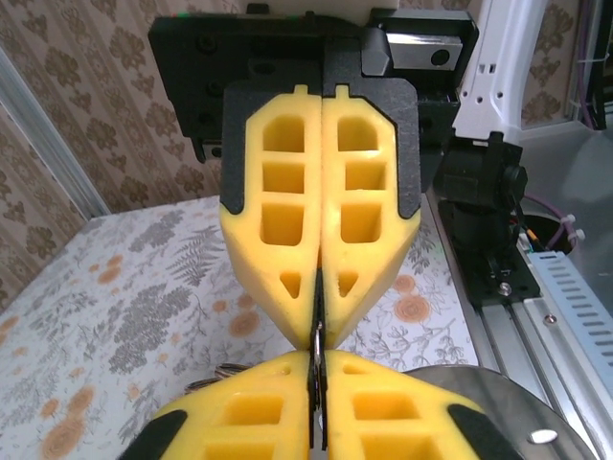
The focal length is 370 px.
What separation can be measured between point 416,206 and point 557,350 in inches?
13.31

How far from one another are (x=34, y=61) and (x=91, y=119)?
130 millimetres

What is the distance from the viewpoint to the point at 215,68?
0.380 ft

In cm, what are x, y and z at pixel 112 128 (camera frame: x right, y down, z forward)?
(-40.4, -20.8, 75.9)

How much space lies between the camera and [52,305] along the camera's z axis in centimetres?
59.5

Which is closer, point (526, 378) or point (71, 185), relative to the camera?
point (526, 378)

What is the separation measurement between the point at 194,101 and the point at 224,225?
5.8 cm

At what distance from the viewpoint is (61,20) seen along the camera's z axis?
2.107 feet

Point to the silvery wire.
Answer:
[317,337]

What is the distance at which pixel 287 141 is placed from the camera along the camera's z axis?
0.342 ft

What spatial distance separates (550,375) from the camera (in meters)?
0.324

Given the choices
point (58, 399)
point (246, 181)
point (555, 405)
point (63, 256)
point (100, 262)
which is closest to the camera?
point (246, 181)

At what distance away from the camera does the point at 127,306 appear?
1.788 ft

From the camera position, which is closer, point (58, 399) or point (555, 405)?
point (555, 405)

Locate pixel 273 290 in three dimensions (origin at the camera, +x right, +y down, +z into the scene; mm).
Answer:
(-9, 14, 88)

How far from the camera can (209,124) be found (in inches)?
5.38

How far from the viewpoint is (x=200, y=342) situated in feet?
1.490

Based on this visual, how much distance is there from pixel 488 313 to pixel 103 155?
0.793 m
